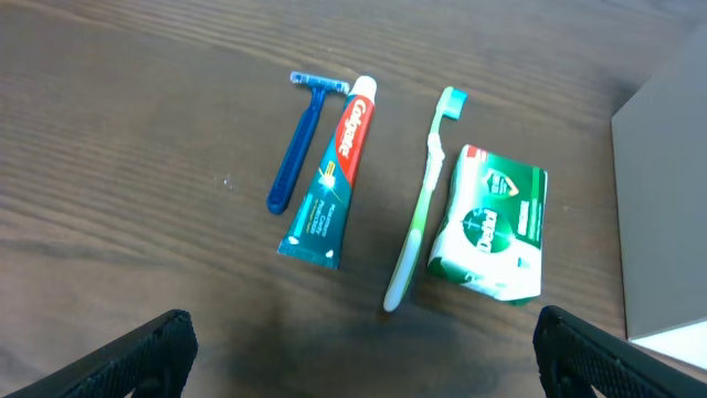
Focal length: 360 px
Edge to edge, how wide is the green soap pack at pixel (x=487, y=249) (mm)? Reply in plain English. Width-wise, the green soap pack at pixel (x=487, y=249) comes in at 53 mm.
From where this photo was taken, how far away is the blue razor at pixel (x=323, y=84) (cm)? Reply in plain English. The depth of the blue razor at pixel (x=323, y=84) is 27.2 cm.
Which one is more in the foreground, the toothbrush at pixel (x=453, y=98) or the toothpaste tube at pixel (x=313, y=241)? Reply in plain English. Checking the toothbrush at pixel (x=453, y=98) against the toothpaste tube at pixel (x=313, y=241), the one with less depth is the toothpaste tube.
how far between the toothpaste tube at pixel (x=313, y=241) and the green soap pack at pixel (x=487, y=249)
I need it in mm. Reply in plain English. In the real scene, the toothpaste tube at pixel (x=313, y=241) and the green soap pack at pixel (x=487, y=249) are separated by 95 mm, point to point.
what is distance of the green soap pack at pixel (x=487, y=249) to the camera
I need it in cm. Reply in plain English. The camera is separated from the green soap pack at pixel (x=487, y=249) by 18.8 cm.
